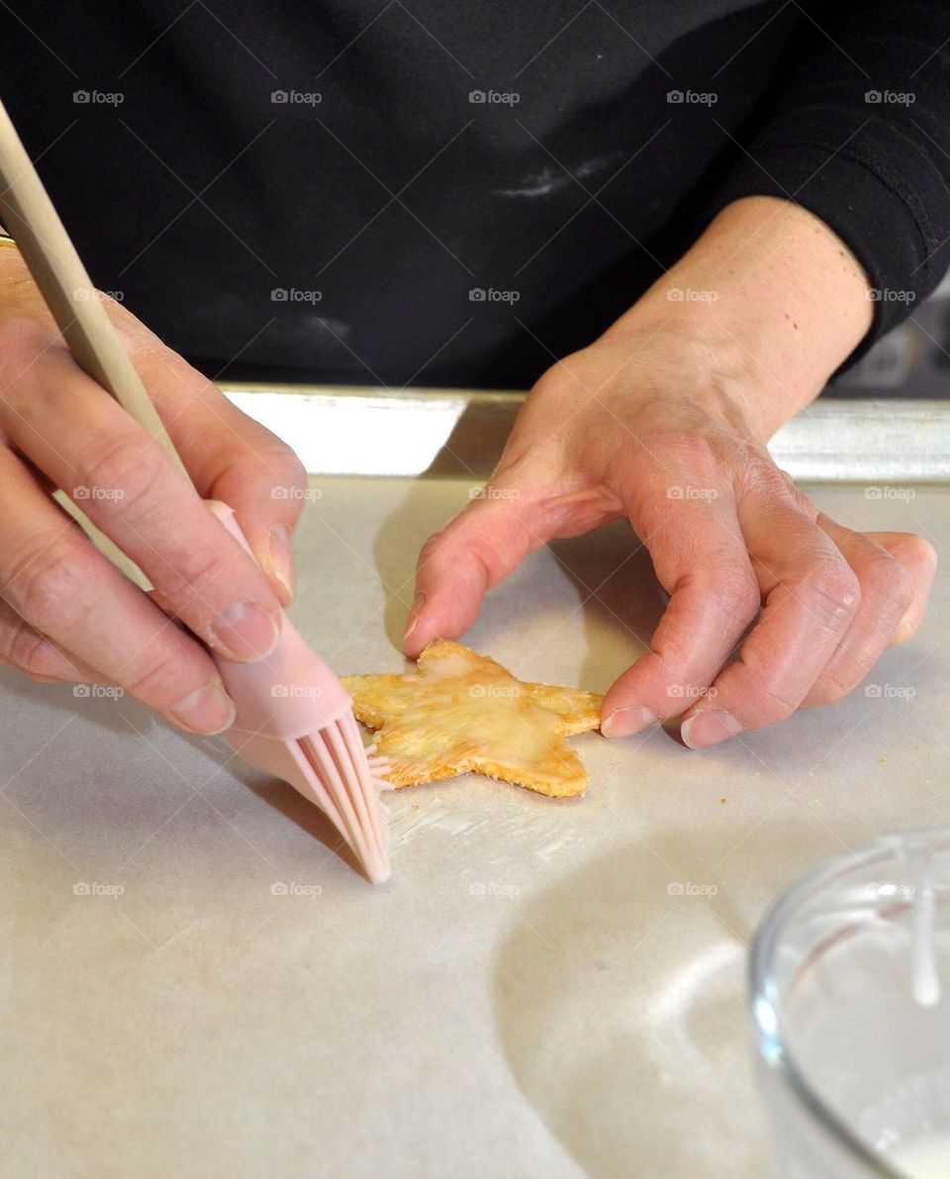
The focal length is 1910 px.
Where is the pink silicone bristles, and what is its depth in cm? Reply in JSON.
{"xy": [308, 734], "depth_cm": 45.0}
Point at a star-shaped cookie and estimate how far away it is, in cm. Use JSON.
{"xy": [475, 722], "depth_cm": 50.9}
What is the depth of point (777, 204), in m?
0.60
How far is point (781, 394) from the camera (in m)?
0.59
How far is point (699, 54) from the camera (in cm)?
61.6
